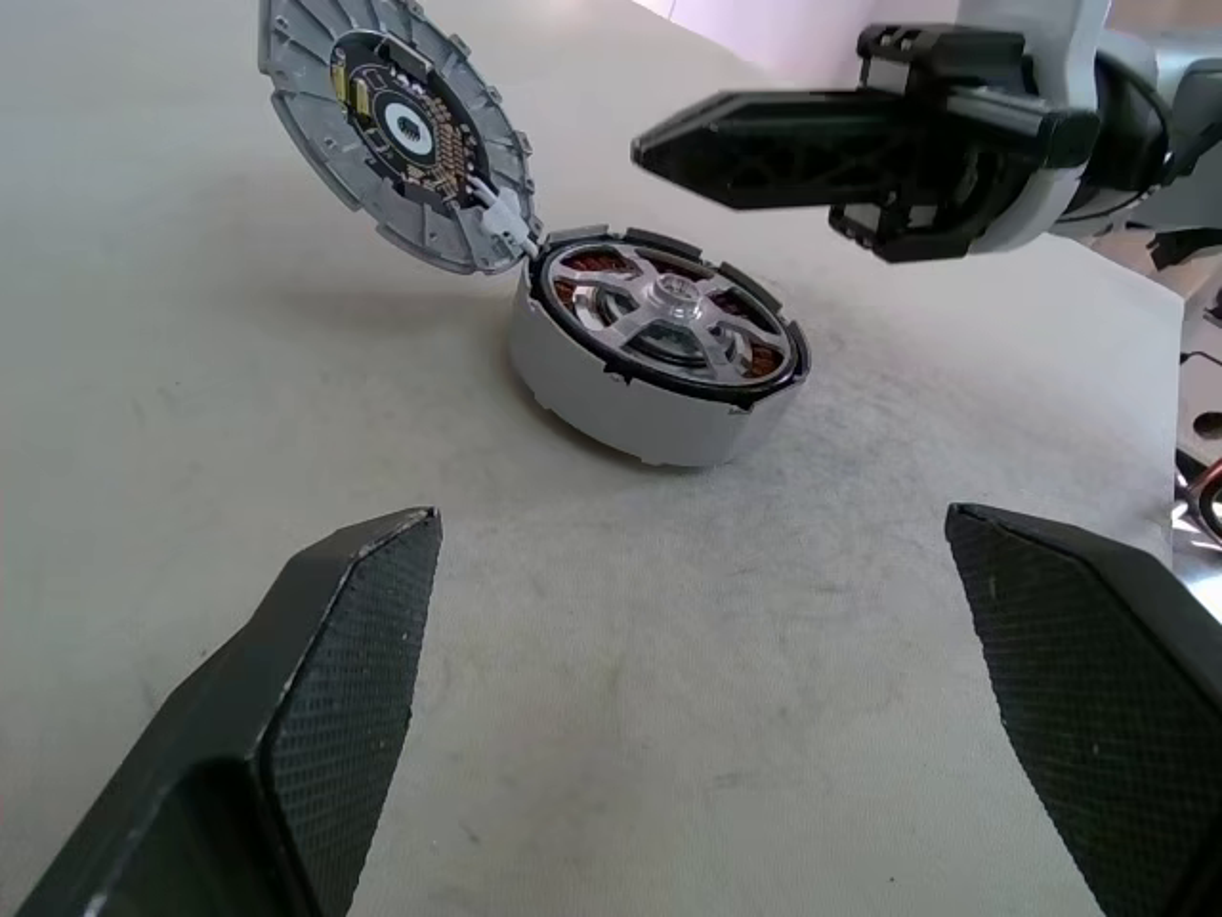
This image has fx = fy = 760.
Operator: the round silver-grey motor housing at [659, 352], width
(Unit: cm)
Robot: That'd be about 8.5cm.
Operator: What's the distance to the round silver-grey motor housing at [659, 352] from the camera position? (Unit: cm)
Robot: 20.5cm from the camera.
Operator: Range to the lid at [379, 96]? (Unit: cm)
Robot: Maybe 19.3cm.
